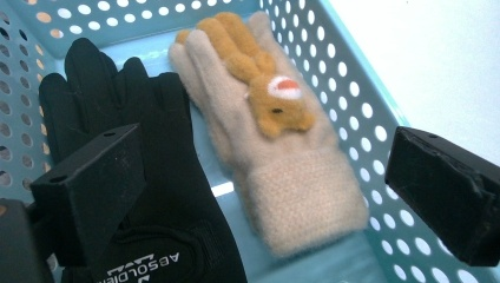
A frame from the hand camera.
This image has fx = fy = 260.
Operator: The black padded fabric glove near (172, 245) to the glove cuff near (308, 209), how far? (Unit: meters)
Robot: The distance separating the black padded fabric glove near (172, 245) and the glove cuff near (308, 209) is roughly 0.080 meters.
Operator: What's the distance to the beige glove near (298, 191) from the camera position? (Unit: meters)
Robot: The depth of the beige glove near (298, 191) is 0.147 meters.
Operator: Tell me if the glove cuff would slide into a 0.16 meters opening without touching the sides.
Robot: yes
